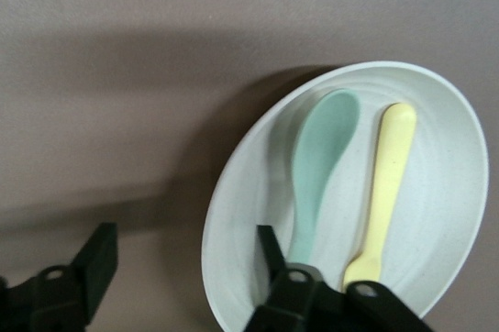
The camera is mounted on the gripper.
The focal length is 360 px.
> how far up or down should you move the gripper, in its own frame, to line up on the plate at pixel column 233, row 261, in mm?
down: 28mm
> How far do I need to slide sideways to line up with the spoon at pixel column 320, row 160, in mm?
right: 75mm
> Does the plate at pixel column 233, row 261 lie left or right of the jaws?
right
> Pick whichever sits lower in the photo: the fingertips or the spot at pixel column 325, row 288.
the spot at pixel column 325, row 288
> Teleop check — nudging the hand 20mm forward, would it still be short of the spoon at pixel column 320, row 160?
yes
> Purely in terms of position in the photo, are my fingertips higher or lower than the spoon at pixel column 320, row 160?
lower
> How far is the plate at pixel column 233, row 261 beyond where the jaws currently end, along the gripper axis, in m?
around 0.047m
